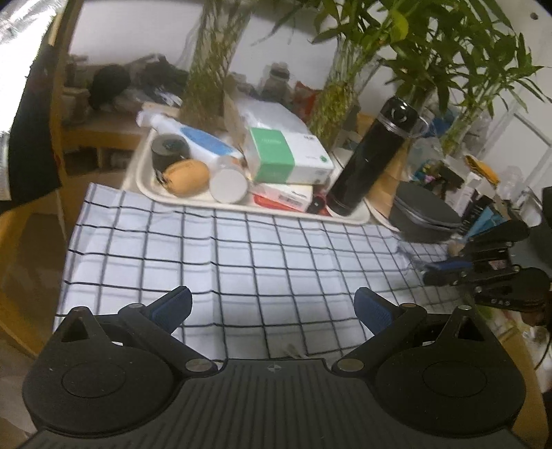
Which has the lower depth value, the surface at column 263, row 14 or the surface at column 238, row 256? The surface at column 238, row 256.
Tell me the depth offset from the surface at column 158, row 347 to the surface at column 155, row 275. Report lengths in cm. 19.9 cm.
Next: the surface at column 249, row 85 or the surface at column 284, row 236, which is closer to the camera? The surface at column 284, row 236.
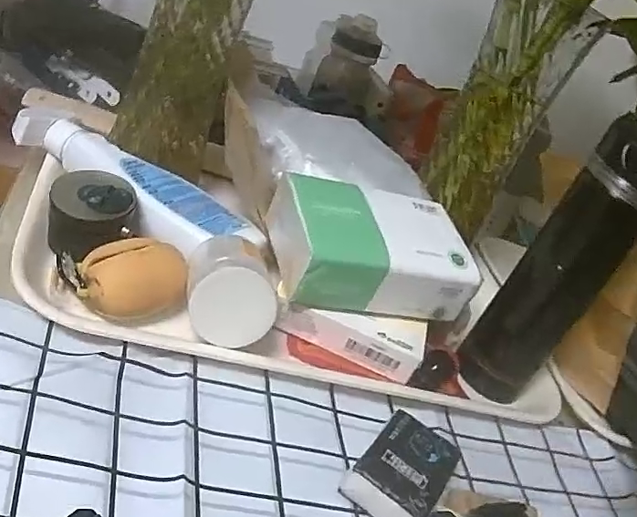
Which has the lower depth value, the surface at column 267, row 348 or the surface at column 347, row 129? The surface at column 267, row 348.
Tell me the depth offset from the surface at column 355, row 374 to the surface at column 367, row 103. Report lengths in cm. 44.6 cm.
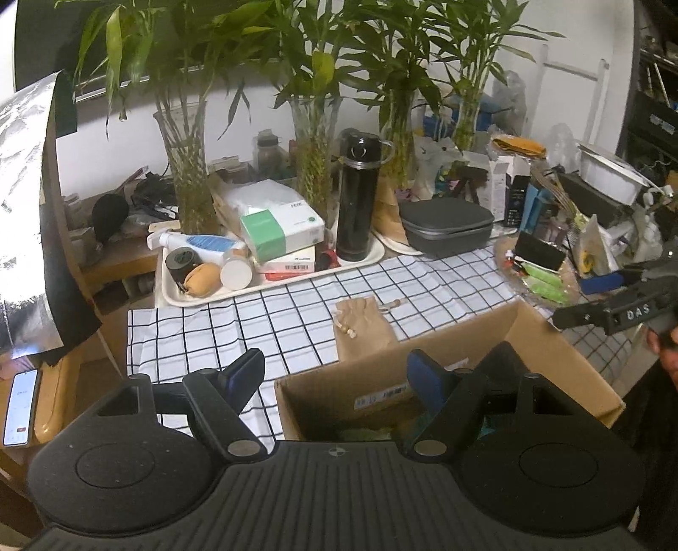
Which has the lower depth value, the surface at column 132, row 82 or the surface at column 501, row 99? The surface at column 132, row 82.
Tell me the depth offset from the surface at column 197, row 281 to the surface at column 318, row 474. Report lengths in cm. -43.3 cm.
